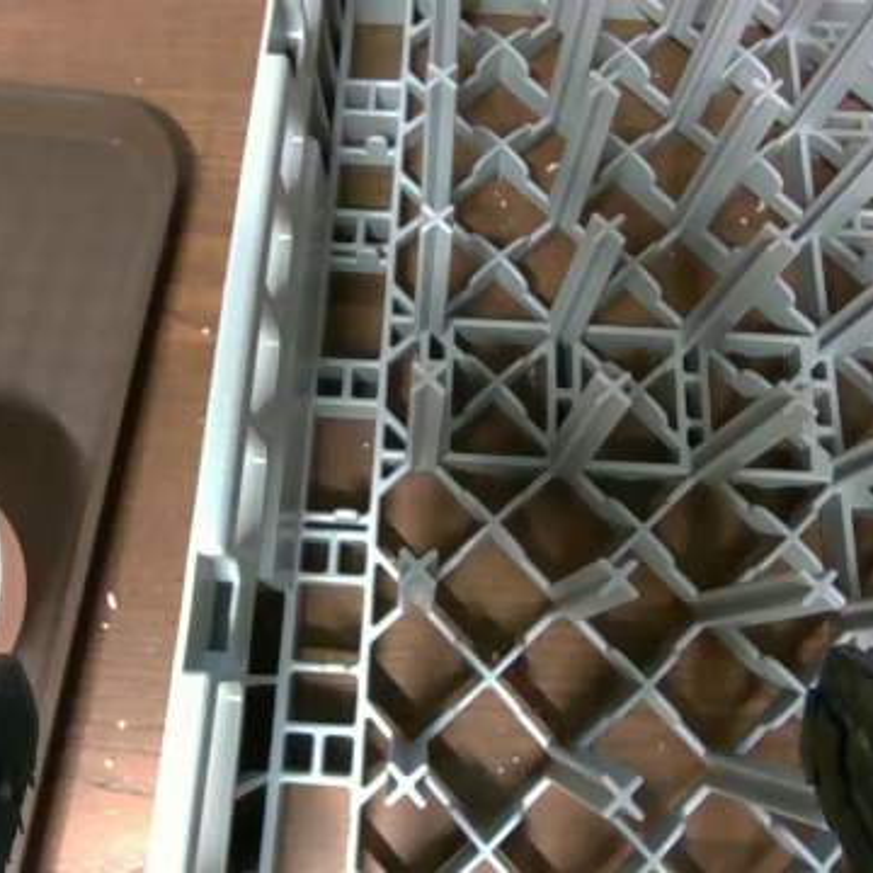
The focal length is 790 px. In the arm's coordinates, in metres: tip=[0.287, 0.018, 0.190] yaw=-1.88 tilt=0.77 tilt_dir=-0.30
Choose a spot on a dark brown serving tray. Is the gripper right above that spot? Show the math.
Dark brown serving tray: pixel (76, 243)
Going straight down, the gripper lands at: (412, 715)
Gap right in the picture: about -0.147 m
Gap up in the picture: about 0.190 m
Picture right, in the arm's axes = (cos(yaw), sin(yaw)) = (cos(-1.88), sin(-1.88)) = (-0.304, -0.953)
Picture up, in the arm's axes = (-sin(yaw), cos(yaw)) = (0.953, -0.304)
Move = gap right * picture right + gap up * picture up = -0.147 * (-0.304, -0.953) + 0.190 * (0.953, -0.304) = (0.226, 0.082) m
Goal = tip + move = (0.287, 0.018) + (0.226, 0.082) = (0.513, 0.100) m
Length of the move = sqrt(0.226^2 + 0.082^2) = 0.240 m
Lined up (within 0.02 m)? 0.240 >= 0.02, so no
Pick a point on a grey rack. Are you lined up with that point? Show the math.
Grey rack: pixel (658, 415)
Going straight down, the gripper lands at: (412, 715)
Gap right in the picture: about 0.093 m
Gap up in the picture: about 0.109 m
Picture right, in the arm's axes = (cos(yaw), sin(yaw)) = (cos(-1.88), sin(-1.88)) = (-0.304, -0.953)
Picture up, in the arm's axes = (-sin(yaw), cos(yaw)) = (0.953, -0.304)
Move = gap right * picture right + gap up * picture up = 0.093 * (-0.304, -0.953) + 0.109 * (0.953, -0.304) = (0.076, -0.122) m
Goal = tip + move = (0.287, 0.018) + (0.076, -0.122) = (0.363, -0.104) m
Length of the move = sqrt(0.076^2 + (-0.122)^2) = 0.144 m
Lined up (within 0.02 m)? 0.144 >= 0.02, so no
